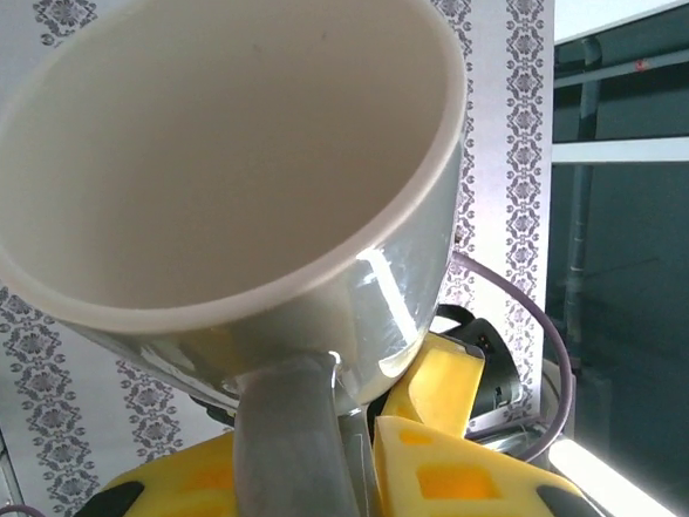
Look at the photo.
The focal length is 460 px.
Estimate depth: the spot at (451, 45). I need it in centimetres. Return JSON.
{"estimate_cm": 8.4}
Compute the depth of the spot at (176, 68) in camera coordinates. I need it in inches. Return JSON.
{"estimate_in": 4.3}
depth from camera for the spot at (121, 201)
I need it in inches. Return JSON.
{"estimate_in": 4.2}
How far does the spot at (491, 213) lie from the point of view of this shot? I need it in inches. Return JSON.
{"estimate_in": 32.0}
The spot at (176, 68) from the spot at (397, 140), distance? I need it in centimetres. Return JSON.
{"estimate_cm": 5.6}
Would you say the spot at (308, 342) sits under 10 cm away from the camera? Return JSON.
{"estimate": true}
